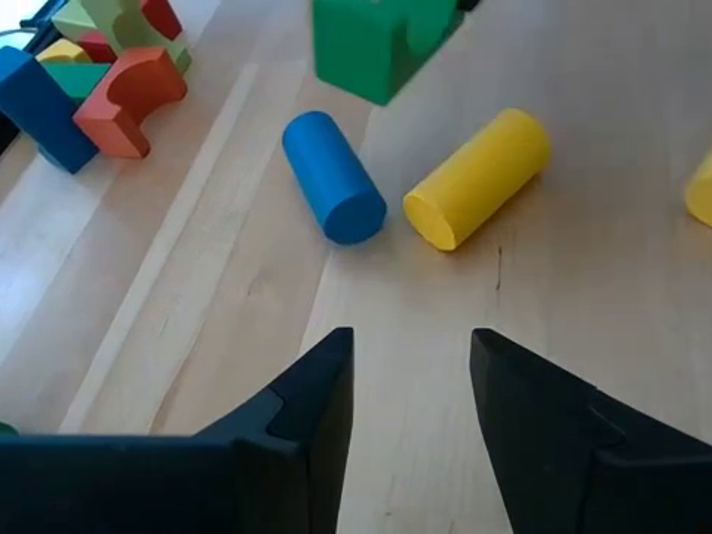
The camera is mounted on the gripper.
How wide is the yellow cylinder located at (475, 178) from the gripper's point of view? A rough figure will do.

Somewhere near 3 cm.

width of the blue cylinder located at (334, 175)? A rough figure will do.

About 3 cm.

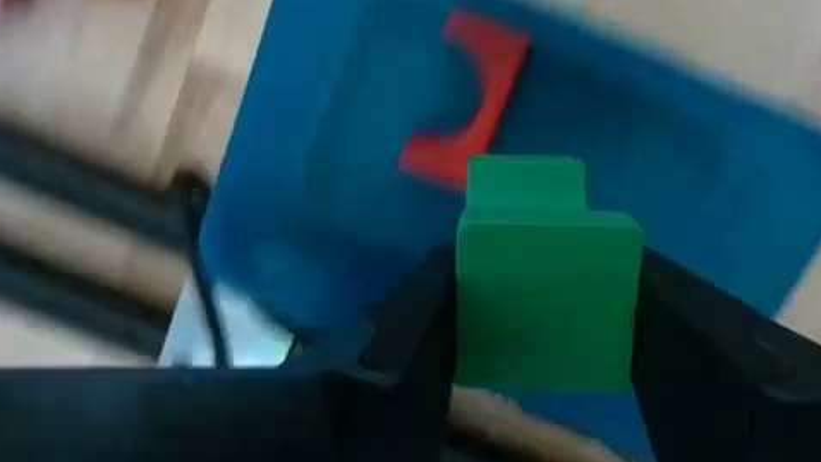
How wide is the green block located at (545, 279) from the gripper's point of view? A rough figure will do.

Somewhere near 3 cm.

